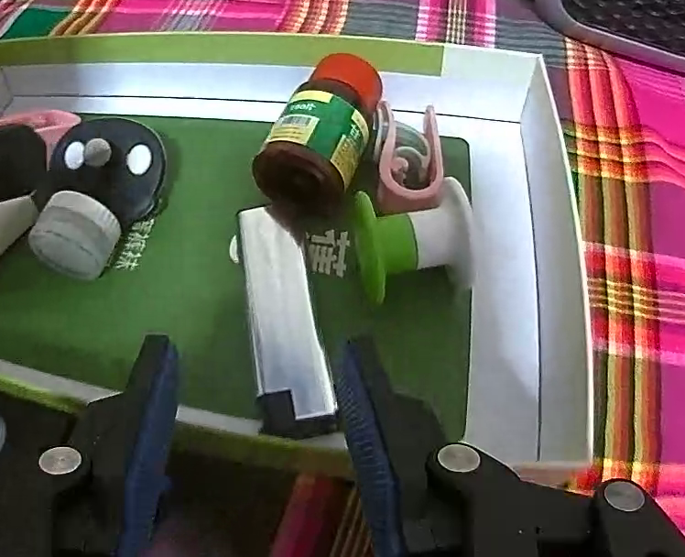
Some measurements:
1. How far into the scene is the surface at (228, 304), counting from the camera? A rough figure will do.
17cm
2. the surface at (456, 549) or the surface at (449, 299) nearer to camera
the surface at (456, 549)
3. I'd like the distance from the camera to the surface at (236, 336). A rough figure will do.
17cm
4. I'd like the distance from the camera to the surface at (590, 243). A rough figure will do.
19cm
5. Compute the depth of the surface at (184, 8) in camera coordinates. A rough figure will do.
26cm
